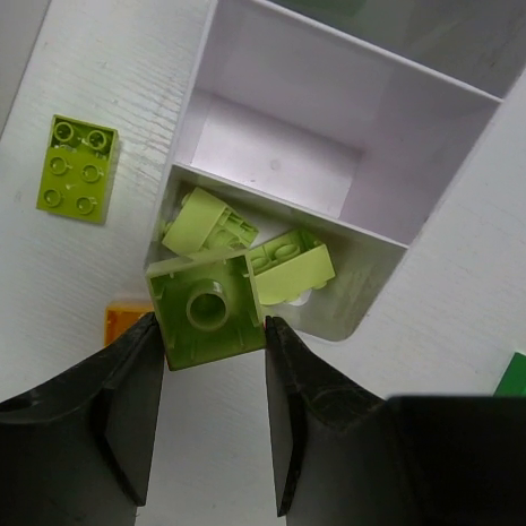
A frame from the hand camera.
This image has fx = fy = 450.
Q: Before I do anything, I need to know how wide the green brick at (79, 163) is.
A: 33 mm.
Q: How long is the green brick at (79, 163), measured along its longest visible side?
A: 48 mm.
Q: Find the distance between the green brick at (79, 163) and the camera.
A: 222 mm.
